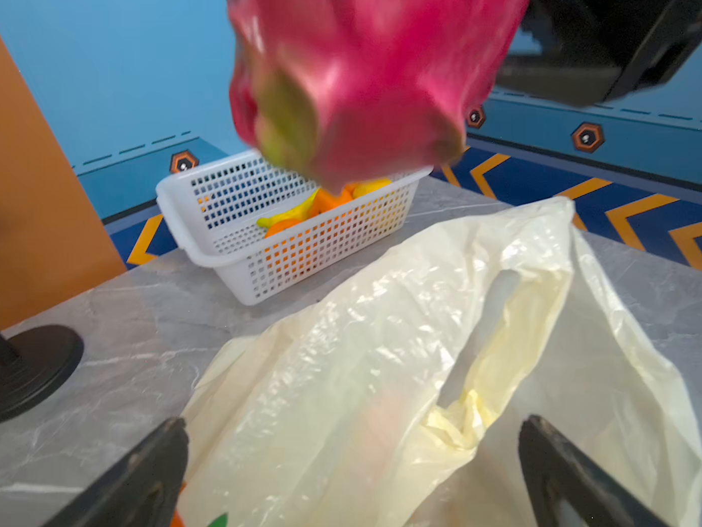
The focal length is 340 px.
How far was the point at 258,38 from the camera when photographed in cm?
7.1

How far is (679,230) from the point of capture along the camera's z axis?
493 millimetres

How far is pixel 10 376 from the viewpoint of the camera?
37.1 centimetres

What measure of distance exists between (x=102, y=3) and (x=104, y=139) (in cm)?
15.4

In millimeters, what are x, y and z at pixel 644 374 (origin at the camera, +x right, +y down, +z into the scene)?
(149, 52, 174)

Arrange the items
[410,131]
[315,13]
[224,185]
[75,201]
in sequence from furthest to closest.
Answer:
[224,185]
[75,201]
[410,131]
[315,13]

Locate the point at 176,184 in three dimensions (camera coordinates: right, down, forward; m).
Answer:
(-0.266, -0.115, 0.515)

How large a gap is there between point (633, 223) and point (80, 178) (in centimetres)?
82.1

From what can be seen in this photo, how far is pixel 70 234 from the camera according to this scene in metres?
0.474

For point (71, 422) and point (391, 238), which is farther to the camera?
point (391, 238)

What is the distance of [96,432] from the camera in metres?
0.338

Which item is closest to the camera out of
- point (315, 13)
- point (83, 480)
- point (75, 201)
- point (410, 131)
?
point (315, 13)

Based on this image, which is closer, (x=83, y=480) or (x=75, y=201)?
(x=83, y=480)

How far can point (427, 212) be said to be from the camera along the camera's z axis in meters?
0.589

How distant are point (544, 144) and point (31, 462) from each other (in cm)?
76.7

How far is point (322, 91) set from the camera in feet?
0.242

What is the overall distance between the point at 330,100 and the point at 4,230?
1.816 ft

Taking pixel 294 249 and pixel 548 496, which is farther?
pixel 294 249

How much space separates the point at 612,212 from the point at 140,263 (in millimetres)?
773

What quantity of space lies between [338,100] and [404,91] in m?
0.016

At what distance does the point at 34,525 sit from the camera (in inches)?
11.23

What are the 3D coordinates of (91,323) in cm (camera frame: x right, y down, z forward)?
(-33.6, 7.1, 44.8)

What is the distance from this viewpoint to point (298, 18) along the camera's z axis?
6.8cm
